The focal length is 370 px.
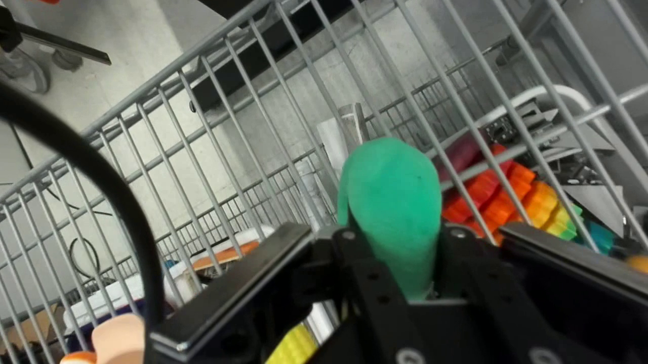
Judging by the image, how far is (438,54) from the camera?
0.877 metres

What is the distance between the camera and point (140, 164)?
10.05 inches

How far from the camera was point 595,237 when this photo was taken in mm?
527

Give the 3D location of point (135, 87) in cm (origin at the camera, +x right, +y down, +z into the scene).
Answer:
(-56.6, -28.6, 112.3)

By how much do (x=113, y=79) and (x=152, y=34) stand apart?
195mm

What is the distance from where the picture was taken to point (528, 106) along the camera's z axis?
0.600 meters

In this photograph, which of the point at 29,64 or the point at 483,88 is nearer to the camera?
the point at 483,88

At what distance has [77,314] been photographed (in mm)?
812

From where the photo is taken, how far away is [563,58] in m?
0.681

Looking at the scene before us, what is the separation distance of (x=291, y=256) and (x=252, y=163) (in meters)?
0.919

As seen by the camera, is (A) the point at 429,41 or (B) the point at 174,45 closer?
(A) the point at 429,41

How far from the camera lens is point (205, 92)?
941 millimetres

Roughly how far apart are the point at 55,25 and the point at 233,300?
1.485 metres

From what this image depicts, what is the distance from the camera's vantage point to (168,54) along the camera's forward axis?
1.079 m

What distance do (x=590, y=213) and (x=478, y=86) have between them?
0.320 metres

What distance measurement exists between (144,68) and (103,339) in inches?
42.35

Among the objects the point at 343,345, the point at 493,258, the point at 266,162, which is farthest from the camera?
the point at 266,162

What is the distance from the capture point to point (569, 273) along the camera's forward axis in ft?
0.374

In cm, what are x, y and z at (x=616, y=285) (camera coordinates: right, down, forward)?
(8.1, 2.9, 10.3)

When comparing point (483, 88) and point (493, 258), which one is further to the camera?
point (483, 88)

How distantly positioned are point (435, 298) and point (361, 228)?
37 mm

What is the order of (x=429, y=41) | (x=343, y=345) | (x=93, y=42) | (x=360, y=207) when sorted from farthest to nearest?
(x=93, y=42) > (x=429, y=41) > (x=360, y=207) > (x=343, y=345)

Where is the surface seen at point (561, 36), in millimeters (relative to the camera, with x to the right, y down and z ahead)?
(428, -263, 668)
